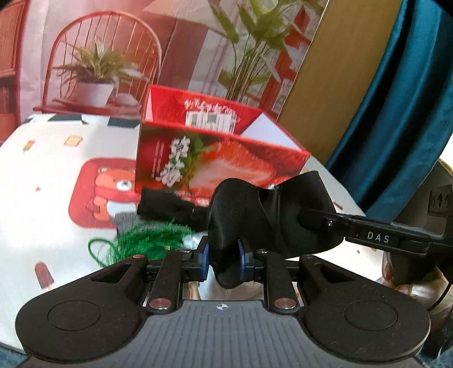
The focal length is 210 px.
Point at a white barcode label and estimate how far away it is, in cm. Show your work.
Pixel: (222, 123)
Opposite edges: (185, 119), (235, 123)
Size in the image = sqrt((235 - 185)**2 + (123 - 119)**2) = 50 px
Physical size ~ 12.6 cm
Distance = focal length * physical size / size in the image = 210 * 12.6 / 50 = 52.9 cm
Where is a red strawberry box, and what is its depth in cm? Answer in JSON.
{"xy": [197, 141], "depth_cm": 29.0}
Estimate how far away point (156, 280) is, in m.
0.071
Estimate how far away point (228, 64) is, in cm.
61.7
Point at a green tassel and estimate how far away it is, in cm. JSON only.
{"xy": [155, 243], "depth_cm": 21.6}
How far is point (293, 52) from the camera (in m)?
0.619
